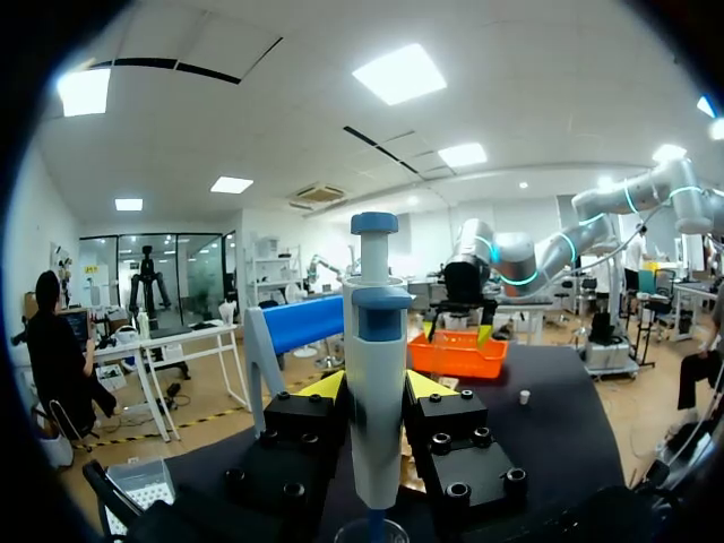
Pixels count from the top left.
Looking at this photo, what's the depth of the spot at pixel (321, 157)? It's about 2.826 m away.
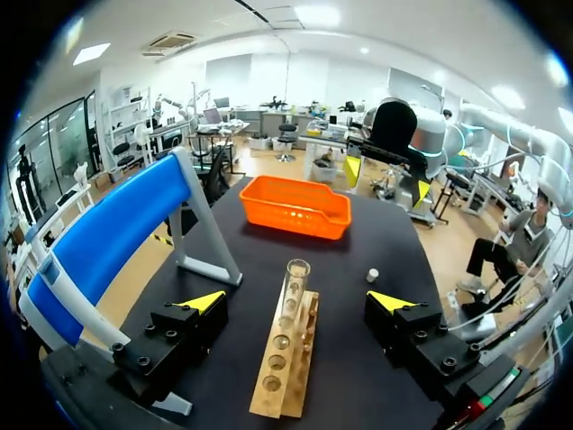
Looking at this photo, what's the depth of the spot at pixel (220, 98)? It's about 4.659 m away.
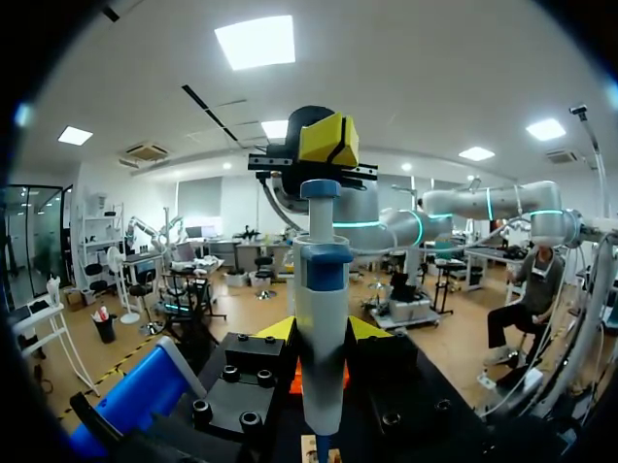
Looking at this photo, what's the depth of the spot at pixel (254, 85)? It's about 1.724 m away.
